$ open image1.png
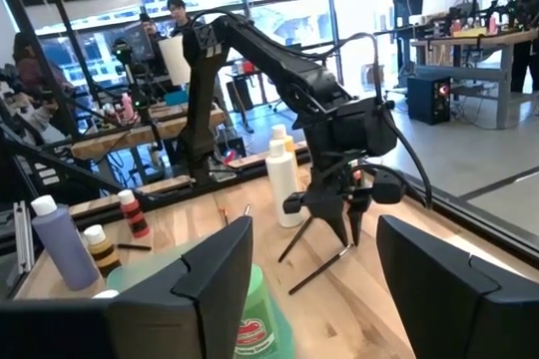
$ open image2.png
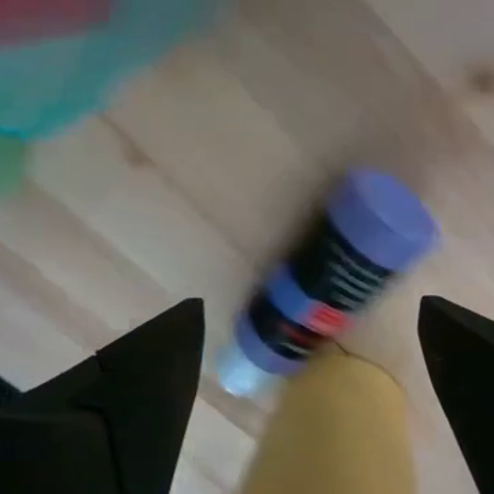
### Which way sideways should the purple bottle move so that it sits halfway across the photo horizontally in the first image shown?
right

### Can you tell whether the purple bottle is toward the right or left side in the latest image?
right

